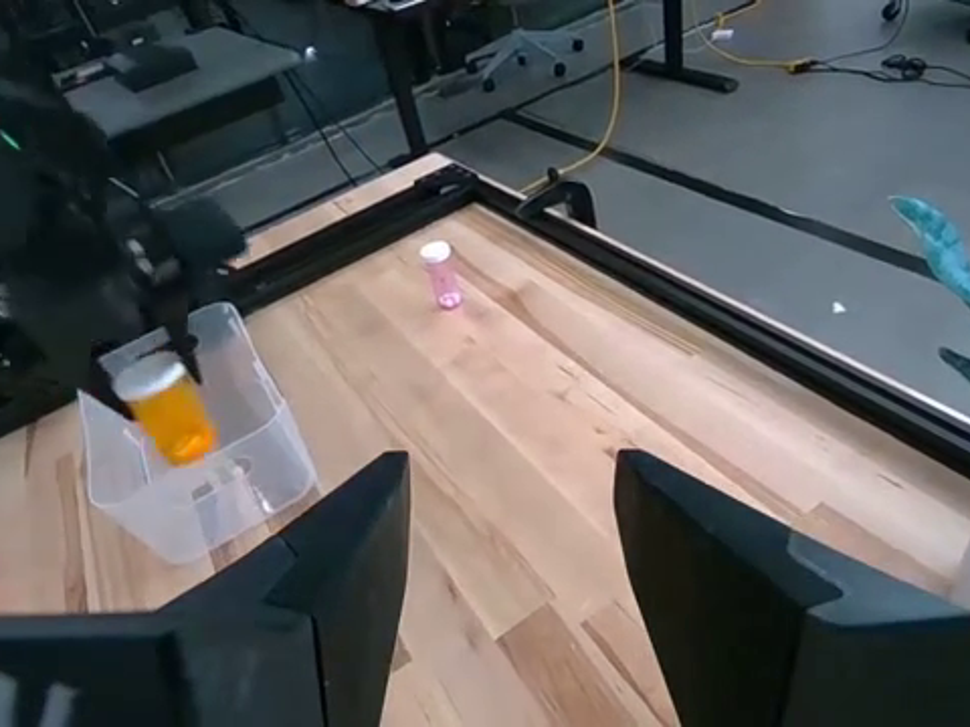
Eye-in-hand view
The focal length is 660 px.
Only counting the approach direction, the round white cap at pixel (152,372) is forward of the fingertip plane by 249 mm.
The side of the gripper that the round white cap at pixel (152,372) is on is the left.
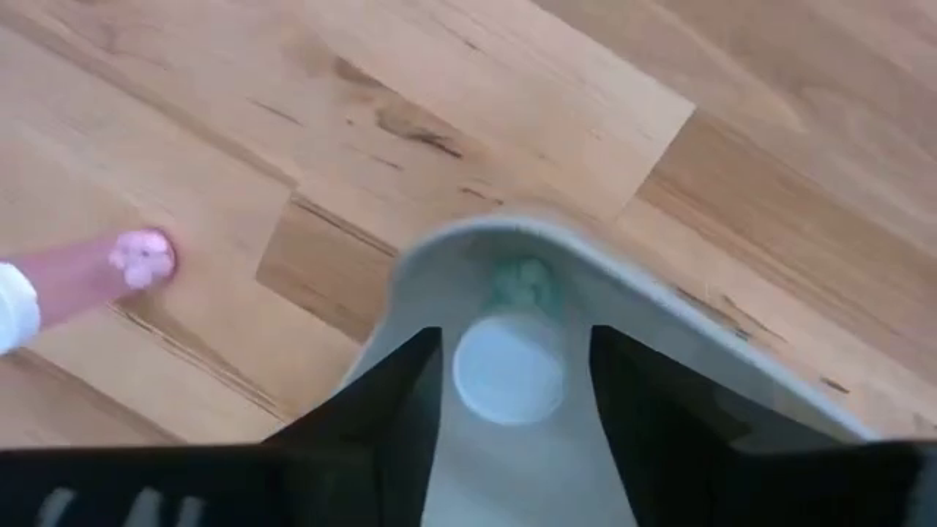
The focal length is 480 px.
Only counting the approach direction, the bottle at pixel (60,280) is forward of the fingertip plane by 33 mm.
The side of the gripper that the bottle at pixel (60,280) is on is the left.
